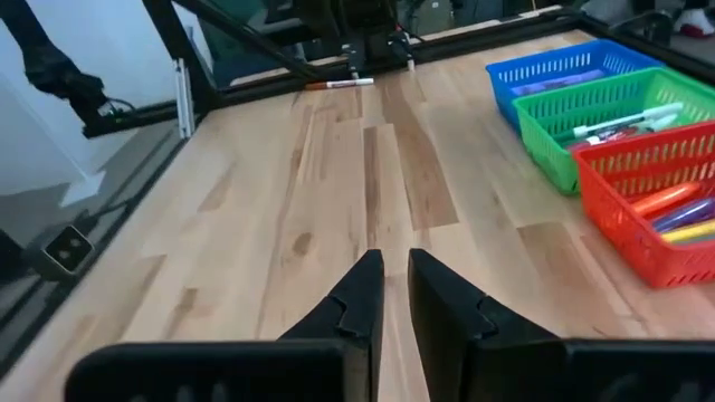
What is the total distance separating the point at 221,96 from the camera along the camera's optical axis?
28.75 inches

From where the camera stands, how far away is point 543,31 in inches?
26.52

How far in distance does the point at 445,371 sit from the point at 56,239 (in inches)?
17.57

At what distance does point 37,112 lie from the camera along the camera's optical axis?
233.9 centimetres

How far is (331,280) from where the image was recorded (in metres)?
0.316

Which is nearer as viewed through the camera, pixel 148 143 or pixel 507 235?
pixel 507 235

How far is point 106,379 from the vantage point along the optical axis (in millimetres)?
36

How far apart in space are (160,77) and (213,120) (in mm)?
2746

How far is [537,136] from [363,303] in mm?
326

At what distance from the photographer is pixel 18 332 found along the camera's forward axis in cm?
34.8

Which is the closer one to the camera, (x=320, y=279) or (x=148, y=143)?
(x=320, y=279)

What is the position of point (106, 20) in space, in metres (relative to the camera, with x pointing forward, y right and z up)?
(2.499, -1.797, 1.268)

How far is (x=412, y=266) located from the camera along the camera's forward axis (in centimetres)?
9.4

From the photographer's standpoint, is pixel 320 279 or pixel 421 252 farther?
pixel 320 279

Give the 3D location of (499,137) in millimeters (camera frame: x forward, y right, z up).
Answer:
(435, 161, 78)

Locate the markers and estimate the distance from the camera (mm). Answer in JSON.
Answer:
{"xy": [668, 197], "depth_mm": 289}

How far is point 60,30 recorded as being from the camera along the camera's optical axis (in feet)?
7.385

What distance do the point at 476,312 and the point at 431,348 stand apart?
19 mm
